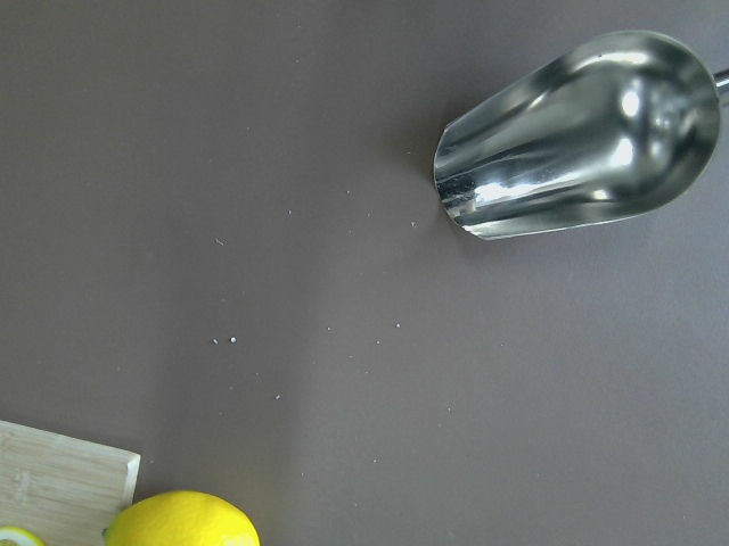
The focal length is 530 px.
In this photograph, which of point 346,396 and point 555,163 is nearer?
point 555,163

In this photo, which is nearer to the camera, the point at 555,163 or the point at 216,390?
the point at 555,163

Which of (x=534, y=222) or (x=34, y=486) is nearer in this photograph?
(x=534, y=222)

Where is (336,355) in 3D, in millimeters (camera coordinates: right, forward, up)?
(-18, 330, -53)

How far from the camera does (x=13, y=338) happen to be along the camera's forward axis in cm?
33.0

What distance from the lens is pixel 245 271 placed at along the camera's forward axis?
327 mm

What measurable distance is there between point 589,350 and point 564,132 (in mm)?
135

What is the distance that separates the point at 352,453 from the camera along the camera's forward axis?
13.14 inches

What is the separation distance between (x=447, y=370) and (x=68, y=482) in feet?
0.81

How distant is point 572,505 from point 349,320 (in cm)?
18.5

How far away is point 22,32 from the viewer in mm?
318

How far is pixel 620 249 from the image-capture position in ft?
1.06

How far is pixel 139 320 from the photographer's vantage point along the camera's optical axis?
329 millimetres

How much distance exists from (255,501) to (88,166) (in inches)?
9.22

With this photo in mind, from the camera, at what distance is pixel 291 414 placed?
1.091 ft

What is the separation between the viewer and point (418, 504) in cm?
33.5

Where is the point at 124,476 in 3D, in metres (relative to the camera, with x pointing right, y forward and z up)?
(-0.151, 0.329, -0.128)
